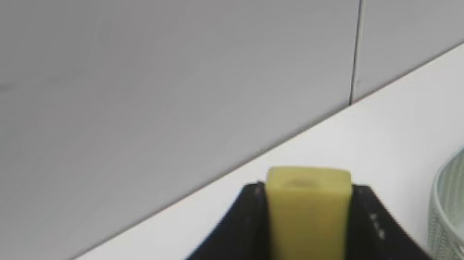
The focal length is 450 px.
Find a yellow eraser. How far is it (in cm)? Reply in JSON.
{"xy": [307, 198], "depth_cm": 10.2}
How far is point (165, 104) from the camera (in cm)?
28.8
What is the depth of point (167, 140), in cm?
30.9
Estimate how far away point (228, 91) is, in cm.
31.4
